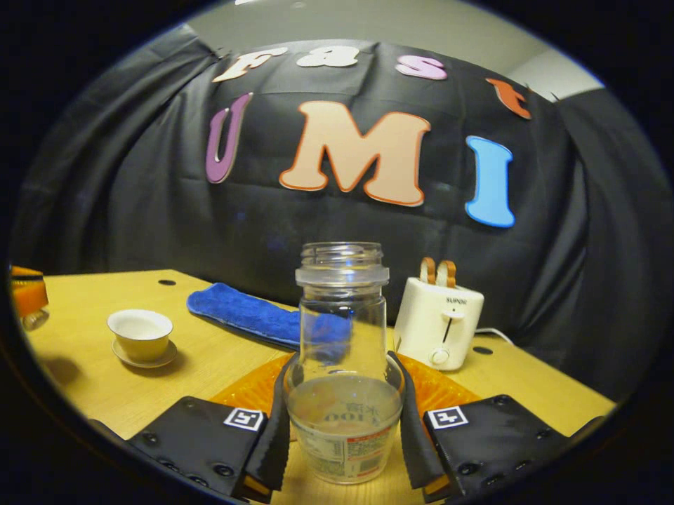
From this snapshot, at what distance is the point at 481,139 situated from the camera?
0.54 metres

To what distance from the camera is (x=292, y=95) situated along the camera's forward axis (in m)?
0.58

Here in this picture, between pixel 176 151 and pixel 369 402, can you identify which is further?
pixel 176 151

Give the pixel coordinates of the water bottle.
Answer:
[342,364]

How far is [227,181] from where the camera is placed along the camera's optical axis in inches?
24.16

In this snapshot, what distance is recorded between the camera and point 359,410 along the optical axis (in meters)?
0.08

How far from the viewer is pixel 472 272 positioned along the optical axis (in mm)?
557

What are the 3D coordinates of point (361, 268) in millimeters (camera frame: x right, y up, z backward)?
(10, -8, -95)

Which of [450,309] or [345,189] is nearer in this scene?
[450,309]

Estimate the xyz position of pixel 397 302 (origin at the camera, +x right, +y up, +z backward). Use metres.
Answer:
(0.168, -0.158, -0.589)

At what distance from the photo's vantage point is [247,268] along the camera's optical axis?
0.64 m

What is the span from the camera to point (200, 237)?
0.66 metres

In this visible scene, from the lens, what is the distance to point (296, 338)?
0.36 metres

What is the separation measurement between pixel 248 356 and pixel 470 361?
45.1cm

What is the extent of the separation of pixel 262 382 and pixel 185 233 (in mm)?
782

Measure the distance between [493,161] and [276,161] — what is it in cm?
68.8

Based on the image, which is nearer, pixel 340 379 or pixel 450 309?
pixel 340 379

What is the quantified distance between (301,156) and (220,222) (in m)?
0.34
